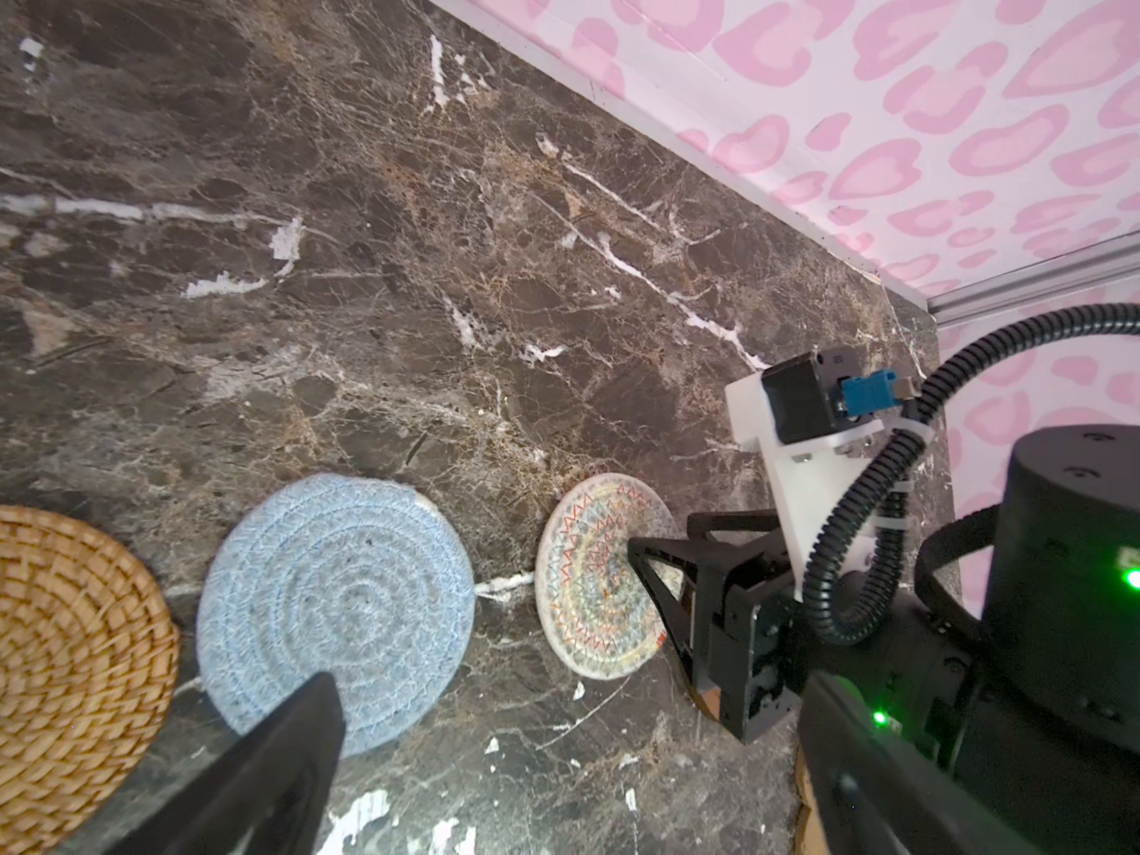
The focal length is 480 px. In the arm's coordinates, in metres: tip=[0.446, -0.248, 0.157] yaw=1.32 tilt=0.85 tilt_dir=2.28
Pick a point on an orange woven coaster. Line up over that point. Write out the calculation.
Orange woven coaster: pixel (40, 643)
Spot straight below the gripper: (385, 611)
Gap right in the image ≈ -0.105 m
Gap up in the image ≈ 0.000 m
Image right, in the arm's axes = (cos(yaw), sin(yaw)) = (cos(1.32), sin(1.32)) = (0.248, 0.969)
Image up, in the arm's axes = (-sin(yaw), cos(yaw)) = (-0.969, 0.248)
Move = gap right * image right + gap up * image up = -0.105 * (0.248, 0.969) + 0.000 * (-0.969, 0.248) = (-0.026, -0.102) m
New position = tip + move = (0.446, -0.248) + (-0.026, -0.102) = (0.420, -0.350) m
Length of the move = sqrt((-0.026)^2 + (-0.102)^2) = 0.105 m
Lined up before moving (within 0.02 m)? 0.105 >= 0.02, so no
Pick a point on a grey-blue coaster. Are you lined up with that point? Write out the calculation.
Grey-blue coaster: pixel (339, 586)
Spot straight below the gripper: (385, 611)
Gap right in the image ≈ -0.018 m
Gap up in the image ≈ 0.011 m
Image right, in the arm's axes = (cos(yaw), sin(yaw)) = (cos(1.32), sin(1.32)) = (0.248, 0.969)
Image up, in the arm's axes = (-sin(yaw), cos(yaw)) = (-0.969, 0.248)
Move = gap right * image right + gap up * image up = -0.018 * (0.248, 0.969) + 0.011 * (-0.969, 0.248) = (-0.015, -0.015) m
New position = tip + move = (0.446, -0.248) + (-0.015, -0.015) = (0.431, -0.263) m
Length of the move = sqrt((-0.015)^2 + (-0.015)^2) = 0.021 m
Lined up (within 0.02 m)? 0.021 >= 0.02, so no
